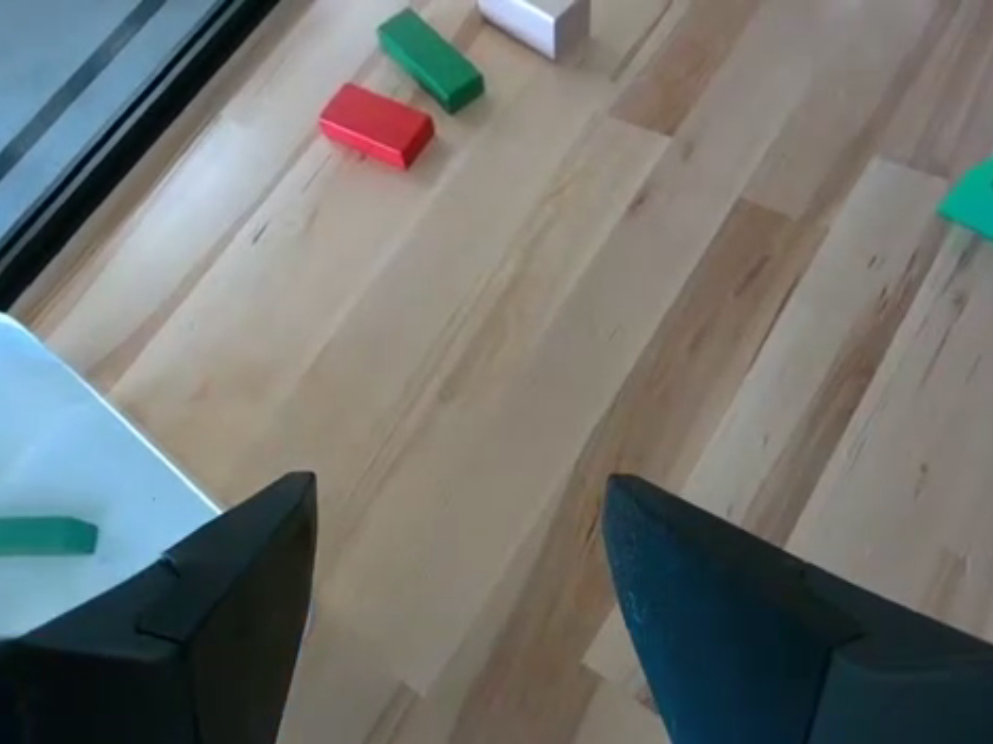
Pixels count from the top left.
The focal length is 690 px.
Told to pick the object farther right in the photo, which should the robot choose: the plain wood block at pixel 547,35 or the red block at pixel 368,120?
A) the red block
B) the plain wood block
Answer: B)
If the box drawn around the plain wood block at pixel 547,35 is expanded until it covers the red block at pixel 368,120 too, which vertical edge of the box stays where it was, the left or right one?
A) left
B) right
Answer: B)
